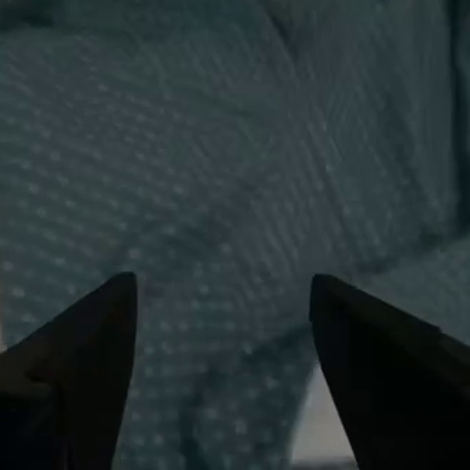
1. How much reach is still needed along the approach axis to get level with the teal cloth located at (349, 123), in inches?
6.2 in.
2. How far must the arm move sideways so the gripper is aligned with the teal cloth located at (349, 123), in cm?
7.4 cm right.
